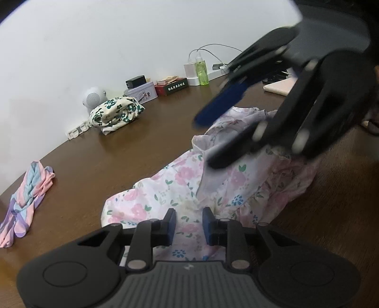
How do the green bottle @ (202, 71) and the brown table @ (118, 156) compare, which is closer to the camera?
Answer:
The brown table.
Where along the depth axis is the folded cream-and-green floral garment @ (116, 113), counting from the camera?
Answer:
408 mm.
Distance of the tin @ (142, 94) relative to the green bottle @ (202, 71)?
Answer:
227 mm.
